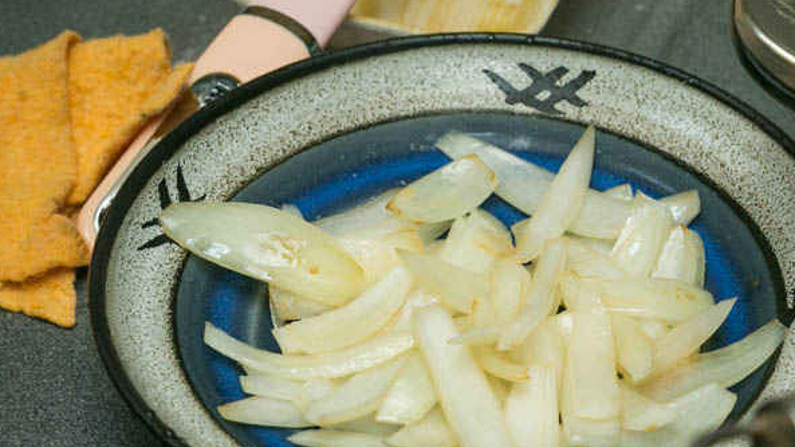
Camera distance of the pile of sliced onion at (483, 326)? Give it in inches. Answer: 21.6 inches
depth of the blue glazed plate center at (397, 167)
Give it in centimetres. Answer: 61.9 centimetres
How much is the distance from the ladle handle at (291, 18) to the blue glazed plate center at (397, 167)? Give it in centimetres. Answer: 7.8 centimetres
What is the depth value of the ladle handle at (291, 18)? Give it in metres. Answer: 0.658 metres
